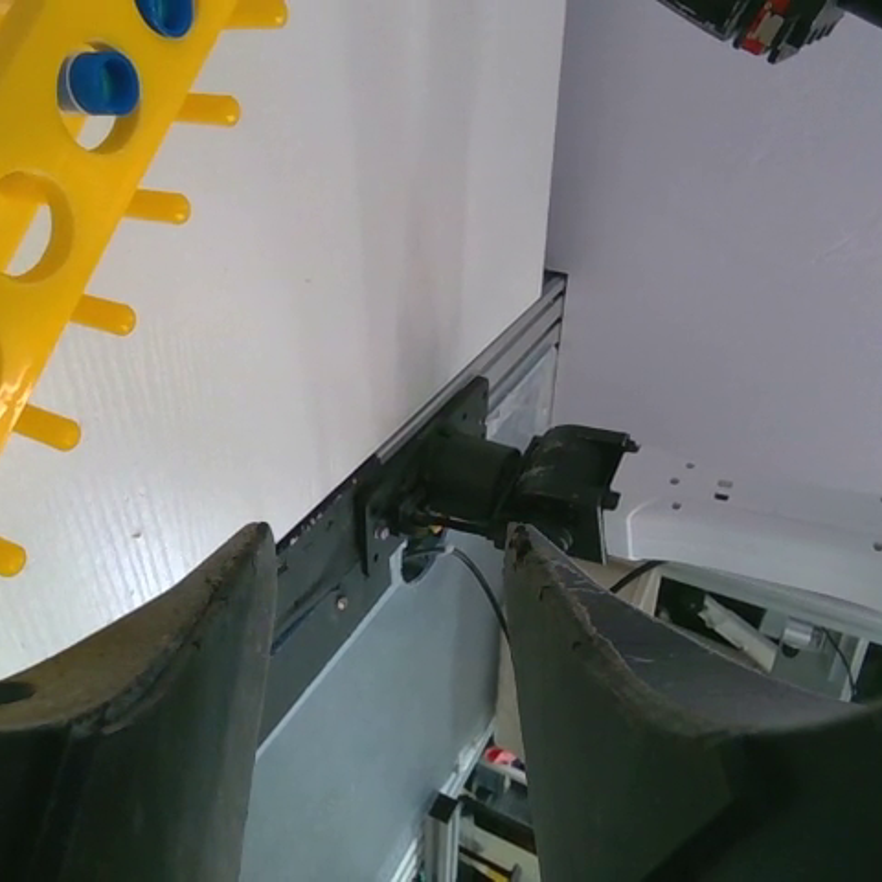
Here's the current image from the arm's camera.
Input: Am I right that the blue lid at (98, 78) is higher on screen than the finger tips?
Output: Yes.
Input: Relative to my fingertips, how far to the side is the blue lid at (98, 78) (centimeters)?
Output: Left 6.0 centimetres.
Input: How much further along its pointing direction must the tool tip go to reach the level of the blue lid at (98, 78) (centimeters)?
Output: 8.0 centimetres.
